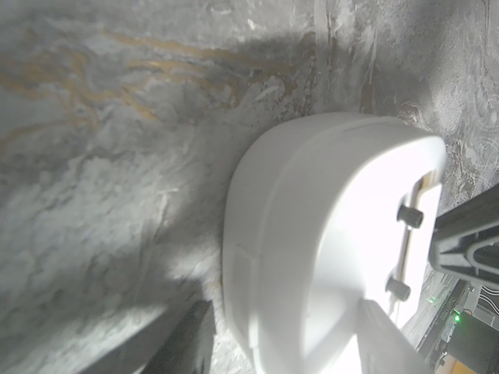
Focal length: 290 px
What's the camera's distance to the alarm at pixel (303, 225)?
Maybe 69 mm.
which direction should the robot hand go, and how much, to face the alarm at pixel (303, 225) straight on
Correction is 4 mm right and 43 mm up.
